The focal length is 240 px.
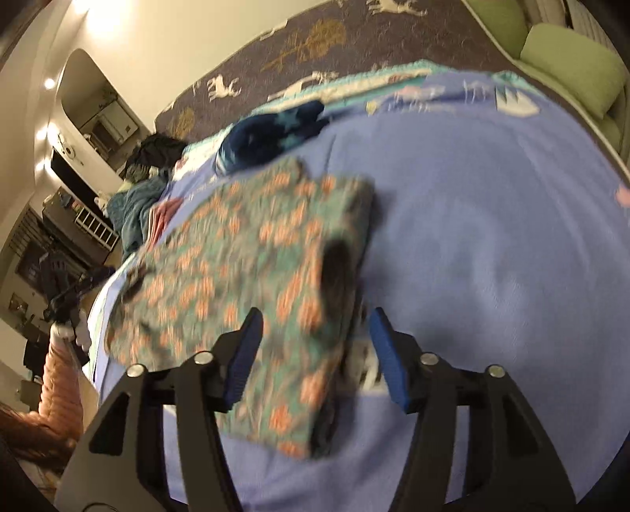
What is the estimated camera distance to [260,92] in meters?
0.951

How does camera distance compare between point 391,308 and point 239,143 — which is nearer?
point 391,308

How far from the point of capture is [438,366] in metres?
0.070

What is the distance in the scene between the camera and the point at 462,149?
0.219 meters

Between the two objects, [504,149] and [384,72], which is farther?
[384,72]

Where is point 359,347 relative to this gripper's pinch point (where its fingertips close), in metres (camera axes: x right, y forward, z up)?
(0.028, 0.023, -0.029)

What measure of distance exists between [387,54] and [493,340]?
3.200 ft

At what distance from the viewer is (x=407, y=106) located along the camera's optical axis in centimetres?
33.6

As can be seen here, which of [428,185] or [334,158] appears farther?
[334,158]

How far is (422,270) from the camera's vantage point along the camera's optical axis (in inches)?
6.48

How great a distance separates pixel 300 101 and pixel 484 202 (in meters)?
0.758

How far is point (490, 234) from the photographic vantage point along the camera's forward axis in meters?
0.154

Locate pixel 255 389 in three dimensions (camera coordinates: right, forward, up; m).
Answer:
(-0.043, 0.150, -0.101)

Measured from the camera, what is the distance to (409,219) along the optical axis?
0.646 ft

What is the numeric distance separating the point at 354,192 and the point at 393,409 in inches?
6.91

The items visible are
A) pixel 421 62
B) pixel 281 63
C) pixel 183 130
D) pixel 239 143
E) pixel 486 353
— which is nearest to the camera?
pixel 486 353

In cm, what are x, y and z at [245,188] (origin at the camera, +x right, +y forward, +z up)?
(-10.6, 34.9, 9.3)

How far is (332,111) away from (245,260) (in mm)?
404

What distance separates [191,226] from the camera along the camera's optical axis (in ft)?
1.243

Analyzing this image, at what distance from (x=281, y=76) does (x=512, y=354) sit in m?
1.194

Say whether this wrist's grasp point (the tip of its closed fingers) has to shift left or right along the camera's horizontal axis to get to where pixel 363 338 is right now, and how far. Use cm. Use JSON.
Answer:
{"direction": "right", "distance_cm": 3.1}

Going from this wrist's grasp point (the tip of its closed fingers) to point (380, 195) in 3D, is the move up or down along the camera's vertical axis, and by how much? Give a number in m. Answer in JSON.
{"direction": "up", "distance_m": 0.090}

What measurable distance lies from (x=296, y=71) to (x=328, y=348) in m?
1.106

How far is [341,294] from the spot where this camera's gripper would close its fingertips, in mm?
42

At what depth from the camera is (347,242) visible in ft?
0.594

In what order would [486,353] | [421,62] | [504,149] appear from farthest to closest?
[421,62], [504,149], [486,353]

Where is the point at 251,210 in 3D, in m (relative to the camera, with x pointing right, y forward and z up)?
(-0.083, 0.300, 0.051)
